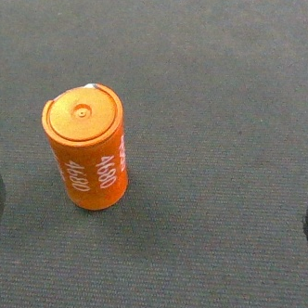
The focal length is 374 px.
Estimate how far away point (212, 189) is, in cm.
26.4
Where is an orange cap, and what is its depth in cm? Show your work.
Location: (85, 148)
Endpoints: (56, 160), (123, 135)
Size in the image = √((123 - 56)² + (160 - 135)²) = 72 px
Real size ≈ 4.1 cm
Depth = focal length · real size / size in the image = 374 · 4.1 / 72 = 21.3 cm
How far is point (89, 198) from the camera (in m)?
0.242
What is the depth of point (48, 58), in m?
0.379
